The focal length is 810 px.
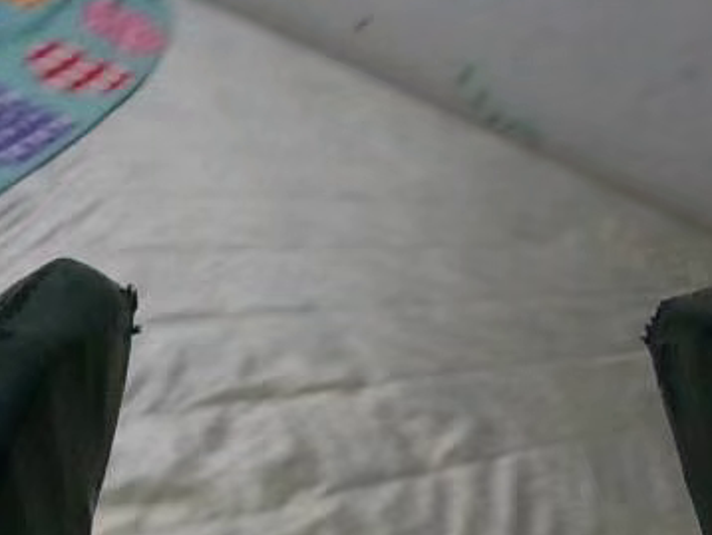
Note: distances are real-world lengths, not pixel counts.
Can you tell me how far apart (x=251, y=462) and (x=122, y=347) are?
19.53 inches

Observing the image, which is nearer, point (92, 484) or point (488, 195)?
point (92, 484)

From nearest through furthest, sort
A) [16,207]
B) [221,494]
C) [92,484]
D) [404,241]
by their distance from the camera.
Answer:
[92,484] < [221,494] < [16,207] < [404,241]

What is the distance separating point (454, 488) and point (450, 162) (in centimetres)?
62.1

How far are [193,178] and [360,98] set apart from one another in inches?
17.41

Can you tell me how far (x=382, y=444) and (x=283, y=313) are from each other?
0.16 m

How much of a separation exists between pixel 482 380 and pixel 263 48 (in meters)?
0.70

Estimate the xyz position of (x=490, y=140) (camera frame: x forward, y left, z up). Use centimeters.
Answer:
(129.2, -21.3, 20.2)

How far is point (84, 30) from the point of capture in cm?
102.2

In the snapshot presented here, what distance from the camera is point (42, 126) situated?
821 mm

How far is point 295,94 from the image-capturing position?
114.3cm

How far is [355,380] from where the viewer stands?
68.8 cm

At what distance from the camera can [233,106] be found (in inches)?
40.54

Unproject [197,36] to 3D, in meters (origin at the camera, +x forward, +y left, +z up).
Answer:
(1.168, 0.232, 0.337)

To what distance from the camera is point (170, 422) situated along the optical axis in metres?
0.57

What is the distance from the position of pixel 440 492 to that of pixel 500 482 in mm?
62

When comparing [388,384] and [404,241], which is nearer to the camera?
[388,384]

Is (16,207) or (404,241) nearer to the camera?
(16,207)

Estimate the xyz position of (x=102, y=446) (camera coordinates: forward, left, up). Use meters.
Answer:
(0.091, 0.029, -0.020)

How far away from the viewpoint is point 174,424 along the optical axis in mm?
572

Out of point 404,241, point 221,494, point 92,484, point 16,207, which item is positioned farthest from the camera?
point 404,241

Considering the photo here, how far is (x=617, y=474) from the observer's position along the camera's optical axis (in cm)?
72.3

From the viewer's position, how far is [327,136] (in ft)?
3.50
